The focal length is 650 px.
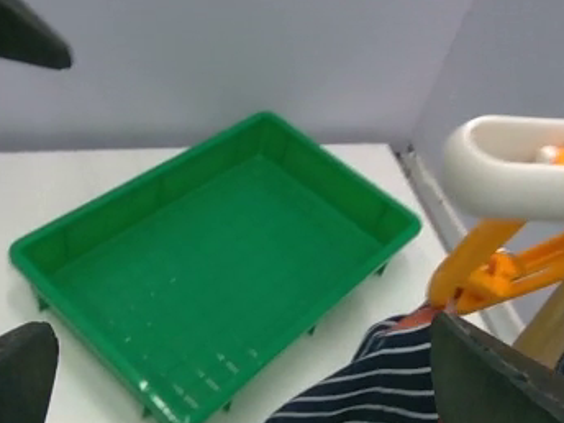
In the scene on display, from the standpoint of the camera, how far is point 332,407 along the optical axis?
24.3cm

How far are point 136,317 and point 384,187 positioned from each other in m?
0.384

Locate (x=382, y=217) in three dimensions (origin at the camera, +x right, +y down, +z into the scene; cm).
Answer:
(11.5, 0.7, 74.7)

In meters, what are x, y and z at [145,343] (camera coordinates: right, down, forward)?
(-0.130, 0.125, 0.605)

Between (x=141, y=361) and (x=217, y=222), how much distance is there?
0.665ft

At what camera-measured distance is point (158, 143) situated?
0.839m

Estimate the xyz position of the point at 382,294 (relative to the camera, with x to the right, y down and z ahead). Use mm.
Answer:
(111, 92, 719)

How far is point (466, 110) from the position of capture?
0.831 meters

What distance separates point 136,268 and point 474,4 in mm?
513

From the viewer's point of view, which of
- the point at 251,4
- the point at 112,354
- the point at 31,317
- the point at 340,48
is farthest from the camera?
the point at 340,48

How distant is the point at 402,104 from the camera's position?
907 mm

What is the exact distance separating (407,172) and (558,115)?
256mm

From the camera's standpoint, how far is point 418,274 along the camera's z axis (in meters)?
0.753

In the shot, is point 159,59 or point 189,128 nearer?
point 159,59

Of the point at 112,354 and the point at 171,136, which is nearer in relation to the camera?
the point at 112,354

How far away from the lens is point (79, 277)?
641 mm

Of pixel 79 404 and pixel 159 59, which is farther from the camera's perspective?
pixel 159 59

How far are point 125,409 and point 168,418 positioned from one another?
2.93 inches

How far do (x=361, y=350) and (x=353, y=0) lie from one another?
61.3 cm

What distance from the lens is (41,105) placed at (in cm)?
75.3

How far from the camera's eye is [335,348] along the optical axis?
2.140ft

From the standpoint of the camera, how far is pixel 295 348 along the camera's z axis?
25.24 inches

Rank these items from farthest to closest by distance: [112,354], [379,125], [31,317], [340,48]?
[379,125] > [340,48] > [31,317] > [112,354]
